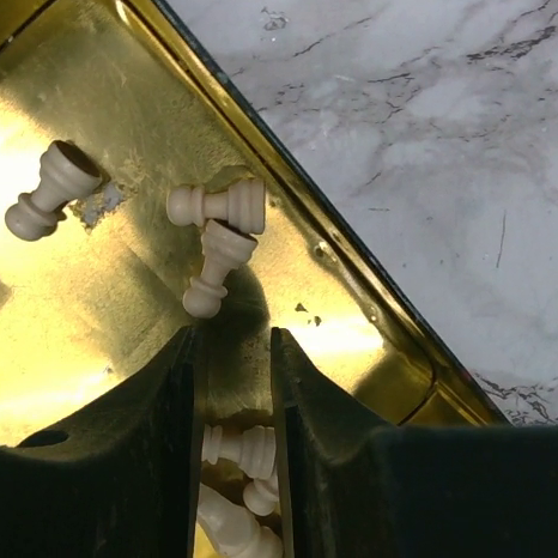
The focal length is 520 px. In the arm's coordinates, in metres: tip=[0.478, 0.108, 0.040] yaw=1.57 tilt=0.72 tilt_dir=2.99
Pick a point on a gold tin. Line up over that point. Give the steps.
Gold tin: pixel (14, 66)
Going straight down, the gripper lands at: (232, 325)
Gap right in the image: about -0.058 m
Gap up in the image: about 0.076 m
Image right, in the arm's axes = (cos(yaw), sin(yaw)) = (cos(1.57), sin(1.57)) = (0.001, 1.000)
Image up, in the arm's axes = (-sin(yaw), cos(yaw)) = (-1.000, 0.001)
Move = gap right * image right + gap up * image up = -0.058 * (0.001, 1.000) + 0.076 * (-1.000, 0.001) = (-0.076, -0.058) m
Target = tip + move = (0.478, 0.108) + (-0.076, -0.058) = (0.402, 0.050) m
Distance to move = sqrt((-0.076)^2 + (-0.058)^2) = 0.096 m
Already lined up (within 0.02 m)? 0.096 >= 0.02, so no
